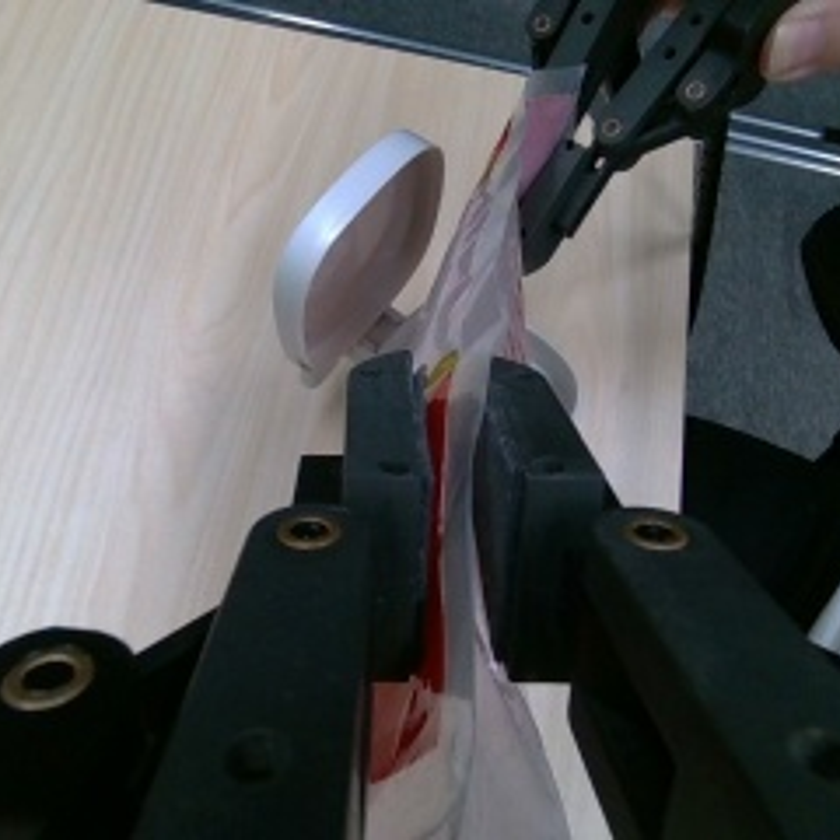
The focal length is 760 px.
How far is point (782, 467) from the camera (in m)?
0.48
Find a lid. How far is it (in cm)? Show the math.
Location: (358, 243)
Edge pixels: (280, 346), (435, 152)
Size in pixels = sqrt((435 - 280)**2 + (346 - 152)**2) = 248 px
Actual size ~ 7.6 cm
Depth = focal length * actual size / size in pixels = 760 * 7.6 / 248 = 23.3 cm
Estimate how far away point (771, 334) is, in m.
1.13
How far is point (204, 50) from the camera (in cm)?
45.7
